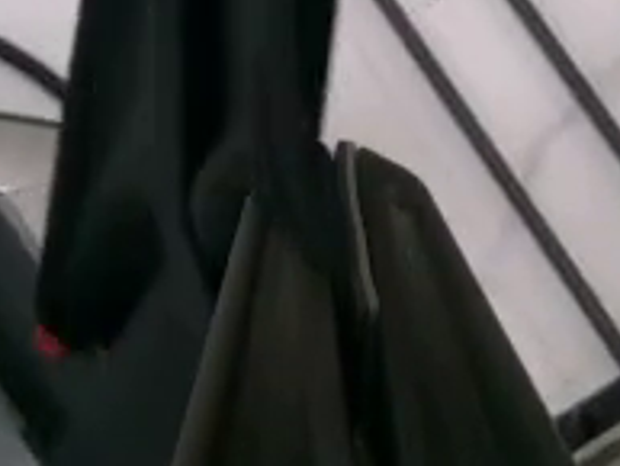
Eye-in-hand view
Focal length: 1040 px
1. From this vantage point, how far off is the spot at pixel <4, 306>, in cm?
Roughly 78.0 cm from the viewpoint.
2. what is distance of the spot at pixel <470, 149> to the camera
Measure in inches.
Roughly 45.9 in.
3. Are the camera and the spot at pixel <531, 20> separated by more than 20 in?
yes
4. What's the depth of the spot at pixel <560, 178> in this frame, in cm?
I'd say 117.6 cm.
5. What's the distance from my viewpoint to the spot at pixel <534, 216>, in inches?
The depth is 45.4 in.
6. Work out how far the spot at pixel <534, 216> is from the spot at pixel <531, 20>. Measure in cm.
Roughly 24.0 cm.
